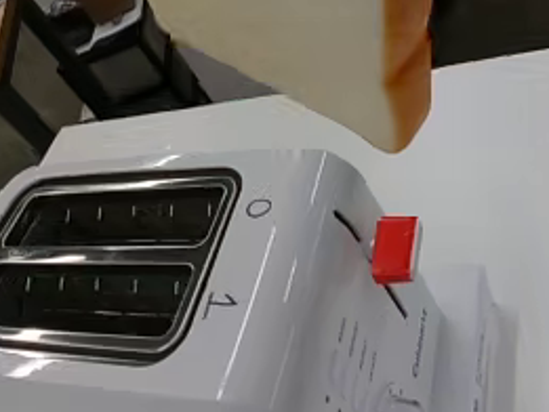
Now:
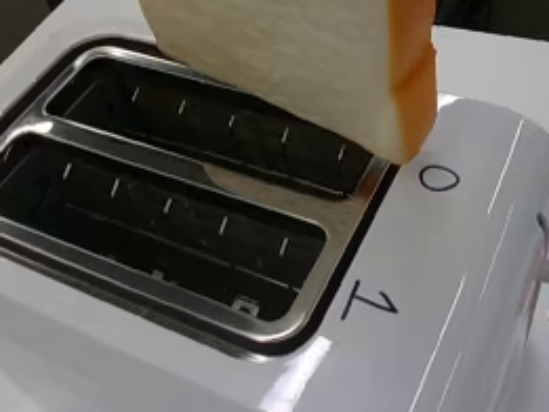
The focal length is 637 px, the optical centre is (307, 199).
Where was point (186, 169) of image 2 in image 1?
[100, 255]
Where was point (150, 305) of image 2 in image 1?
[89, 353]
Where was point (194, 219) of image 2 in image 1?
[119, 289]
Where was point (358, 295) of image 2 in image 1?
[212, 301]
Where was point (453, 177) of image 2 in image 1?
[267, 204]
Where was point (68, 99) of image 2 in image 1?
[20, 232]
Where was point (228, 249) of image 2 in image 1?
[143, 303]
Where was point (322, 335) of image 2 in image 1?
[192, 333]
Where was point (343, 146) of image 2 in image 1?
[209, 205]
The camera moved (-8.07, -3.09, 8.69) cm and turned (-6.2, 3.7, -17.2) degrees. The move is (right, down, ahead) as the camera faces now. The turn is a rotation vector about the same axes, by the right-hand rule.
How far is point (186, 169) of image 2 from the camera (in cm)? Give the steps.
In image 1: (100, 255)
Lens distortion: small
Corrected for the turn = (100, 255) rotated by (6.2, -3.7, 17.2) degrees = (56, 116)
Disparity in x = 56 − 186 = -130 px
Pixels from centre = 56 − 307 = -251 px
Depth = (focal length × move right − pixels from centre × move ahead) ÷ disparity = (637 × (-8.07) − (-251) × 8.69) ÷ (-130) = (-5140.59 − (-2181.19)) ÷ (-130) = -2959.4 ÷ (-130) = 22.8 cm
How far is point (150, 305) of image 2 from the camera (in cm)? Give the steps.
In image 1: (89, 353)
Lens distortion: small
Corrected for the turn = (89, 353) rotated by (6.2, -3.7, 17.2) degrees = (20, 208)
Disparity in x = 20 − 150 = -130 px
Pixels from centre = 20 − 307 = -287 px
Depth = (focal length × move right − pixels from centre × move ahead) ÷ disparity = (637 × (-8.07) − (-287) × 8.69) ÷ (-130) = (-5140.59 − (-2494.03)) ÷ (-130) = -2646.56 ÷ (-130) = 20.4 cm
